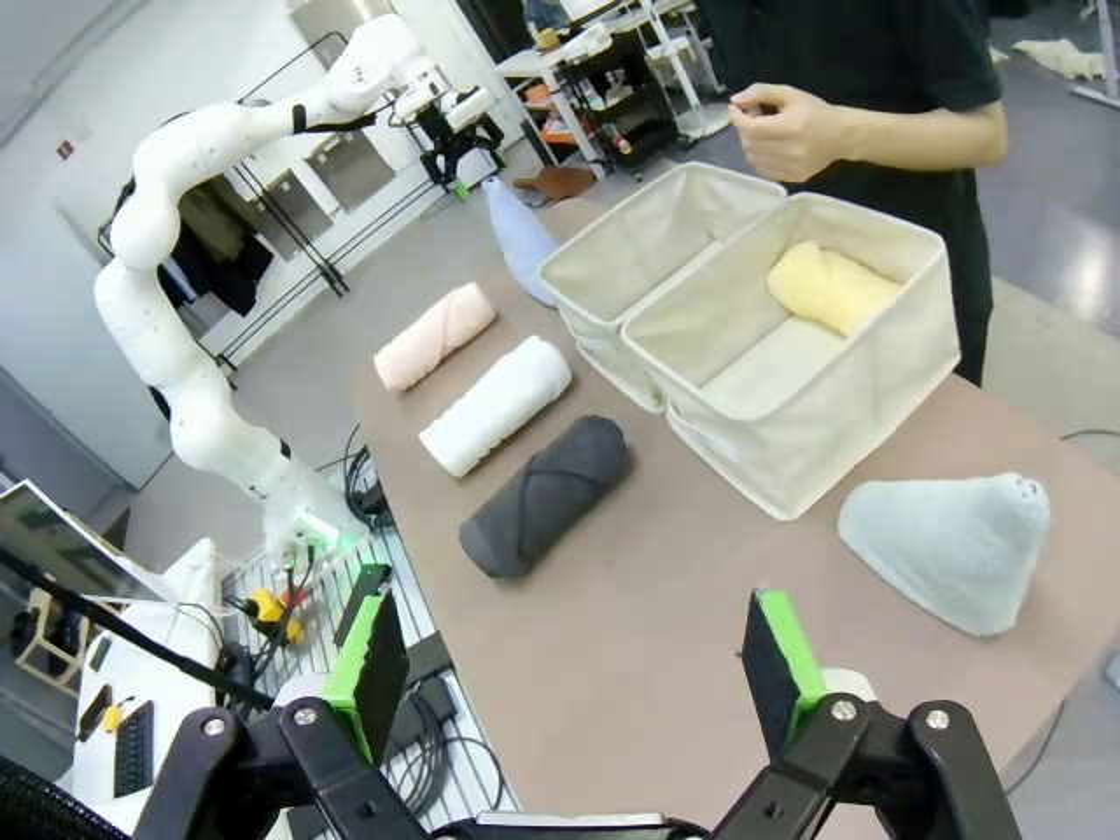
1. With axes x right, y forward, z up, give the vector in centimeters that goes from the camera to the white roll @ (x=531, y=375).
(-3.7, 80.0, 7.5)
